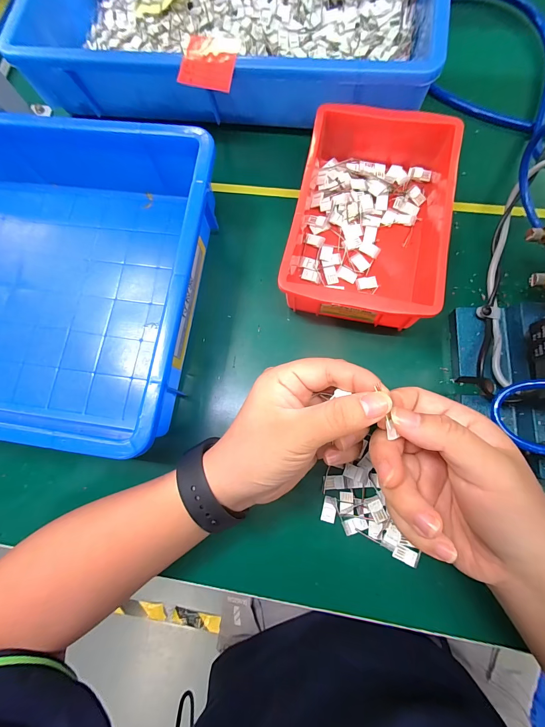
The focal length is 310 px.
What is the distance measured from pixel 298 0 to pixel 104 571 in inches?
23.07

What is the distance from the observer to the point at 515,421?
10.43 inches

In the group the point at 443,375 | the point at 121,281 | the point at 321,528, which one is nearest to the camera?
the point at 321,528

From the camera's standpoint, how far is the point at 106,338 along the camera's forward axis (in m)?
0.313

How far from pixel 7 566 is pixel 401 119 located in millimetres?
482

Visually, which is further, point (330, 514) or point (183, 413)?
point (183, 413)

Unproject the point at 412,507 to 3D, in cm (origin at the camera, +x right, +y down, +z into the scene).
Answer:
(7.9, 8.1, 17.5)

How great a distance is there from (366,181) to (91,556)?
1.323 ft

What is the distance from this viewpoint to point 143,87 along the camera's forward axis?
32.2 centimetres

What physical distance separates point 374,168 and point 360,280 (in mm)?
124

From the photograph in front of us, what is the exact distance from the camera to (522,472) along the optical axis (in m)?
0.169

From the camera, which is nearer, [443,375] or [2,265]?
[443,375]

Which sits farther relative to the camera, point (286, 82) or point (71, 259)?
point (71, 259)

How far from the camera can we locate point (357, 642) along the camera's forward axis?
33.1 cm

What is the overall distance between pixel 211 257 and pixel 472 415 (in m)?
0.275

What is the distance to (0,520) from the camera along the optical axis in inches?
11.10

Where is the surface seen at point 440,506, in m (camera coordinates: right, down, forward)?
(0.109, 0.093, 0.201)

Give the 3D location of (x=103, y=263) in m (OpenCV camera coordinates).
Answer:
(-0.180, -0.107, 0.331)

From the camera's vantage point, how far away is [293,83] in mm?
294

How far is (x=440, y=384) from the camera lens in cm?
29.4

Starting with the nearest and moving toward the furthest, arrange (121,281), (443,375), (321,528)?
(321,528)
(443,375)
(121,281)

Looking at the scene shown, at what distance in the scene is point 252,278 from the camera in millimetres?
327

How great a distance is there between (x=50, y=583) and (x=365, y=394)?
0.236 metres
